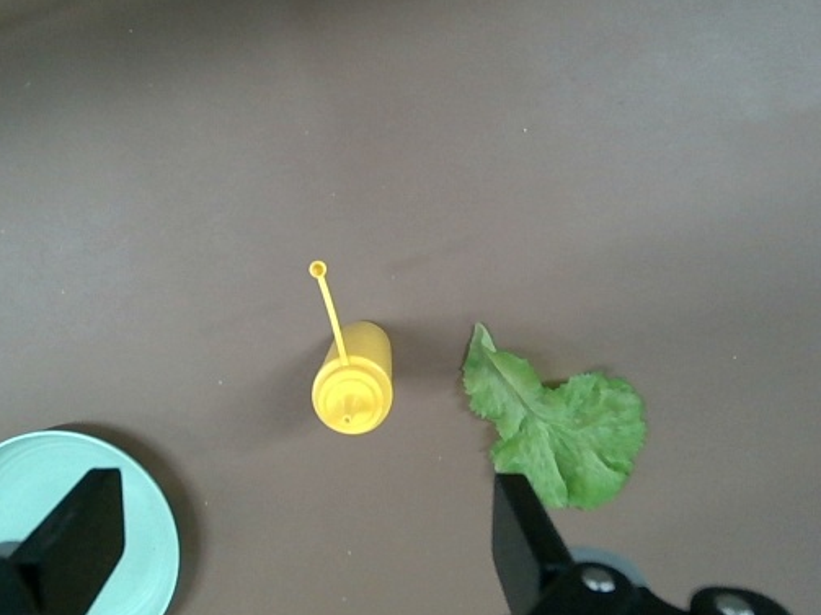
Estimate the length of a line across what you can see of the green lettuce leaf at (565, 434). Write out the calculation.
Real size ≈ 13.9 cm
Edge pixels: (468, 396), (632, 461)
Size in pixels = √((632 - 468)² + (461 - 396)²) = 176 px
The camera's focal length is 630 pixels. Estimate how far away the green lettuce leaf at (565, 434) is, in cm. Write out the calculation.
Distance = focal length × real size / size in pixels = 630 × 13.9 / 176 = 49.8 cm
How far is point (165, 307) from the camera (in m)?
0.52
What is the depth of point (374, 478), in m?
0.52
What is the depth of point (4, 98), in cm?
51.7
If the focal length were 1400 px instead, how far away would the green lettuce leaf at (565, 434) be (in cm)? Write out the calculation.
Distance = focal length × real size / size in pixels = 1400 × 13.9 / 176 = 110.6 cm
